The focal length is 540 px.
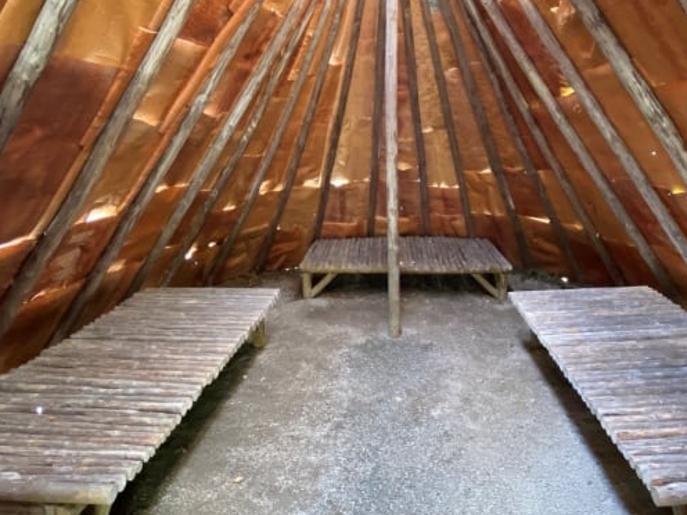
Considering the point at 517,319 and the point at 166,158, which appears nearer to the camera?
the point at 166,158

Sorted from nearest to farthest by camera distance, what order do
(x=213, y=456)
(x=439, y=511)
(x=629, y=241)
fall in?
(x=439, y=511)
(x=213, y=456)
(x=629, y=241)

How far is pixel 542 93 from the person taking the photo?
134 inches

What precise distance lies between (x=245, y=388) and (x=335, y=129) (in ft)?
8.60

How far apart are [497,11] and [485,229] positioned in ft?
9.13

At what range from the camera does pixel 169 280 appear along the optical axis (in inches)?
190

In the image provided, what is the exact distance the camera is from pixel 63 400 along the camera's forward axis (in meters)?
2.64

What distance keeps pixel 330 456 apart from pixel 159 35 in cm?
218

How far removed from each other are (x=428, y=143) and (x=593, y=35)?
291 centimetres

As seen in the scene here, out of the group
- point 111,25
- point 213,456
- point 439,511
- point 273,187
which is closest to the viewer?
point 111,25

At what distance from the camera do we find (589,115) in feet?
9.94

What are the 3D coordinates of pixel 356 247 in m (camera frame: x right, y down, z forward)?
(0.15, -0.12, 5.48)

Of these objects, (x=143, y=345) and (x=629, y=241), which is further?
(x=629, y=241)

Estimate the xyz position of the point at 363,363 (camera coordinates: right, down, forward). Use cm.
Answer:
(16, 75, 392)

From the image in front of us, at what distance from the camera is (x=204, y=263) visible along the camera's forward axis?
5.40m

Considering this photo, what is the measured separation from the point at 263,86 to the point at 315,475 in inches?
108

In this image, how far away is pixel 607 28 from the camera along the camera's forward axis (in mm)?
2286

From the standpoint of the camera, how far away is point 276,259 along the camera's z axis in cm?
610

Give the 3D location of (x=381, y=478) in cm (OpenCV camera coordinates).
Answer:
(20, 107, 272)

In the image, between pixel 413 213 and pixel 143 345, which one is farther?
pixel 413 213

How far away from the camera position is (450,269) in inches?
185

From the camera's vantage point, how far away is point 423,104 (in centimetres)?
501

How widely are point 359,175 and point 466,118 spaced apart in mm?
1273
